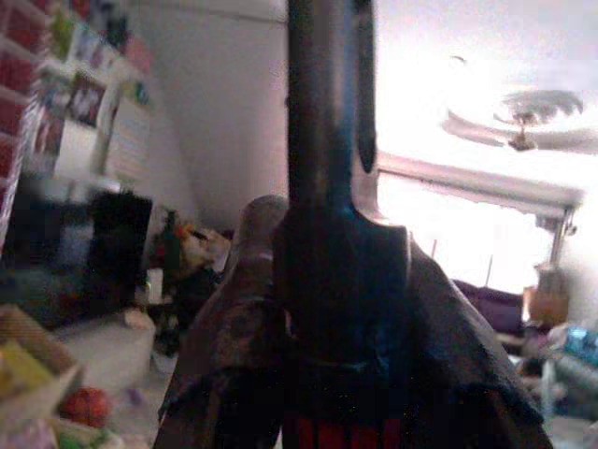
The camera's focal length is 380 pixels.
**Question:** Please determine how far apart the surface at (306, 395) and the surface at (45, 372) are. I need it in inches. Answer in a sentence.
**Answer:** The estimated distance from the surface at (45, 372) to the surface at (306, 395) is 44.6 inches.

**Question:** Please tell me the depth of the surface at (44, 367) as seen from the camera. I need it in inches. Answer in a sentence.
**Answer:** The surface at (44, 367) appears at a camera distance of 37.1 inches.

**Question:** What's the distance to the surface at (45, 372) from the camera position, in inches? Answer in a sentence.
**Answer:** The depth at the surface at (45, 372) is 36.7 inches.

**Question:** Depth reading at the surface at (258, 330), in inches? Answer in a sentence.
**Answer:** Seen from the camera, the surface at (258, 330) lies at a depth of 2.4 inches.

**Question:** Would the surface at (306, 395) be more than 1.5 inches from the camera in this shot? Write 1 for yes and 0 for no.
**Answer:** 1

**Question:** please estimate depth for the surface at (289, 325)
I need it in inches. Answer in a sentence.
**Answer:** The surface at (289, 325) is at a depth of 2.4 inches.

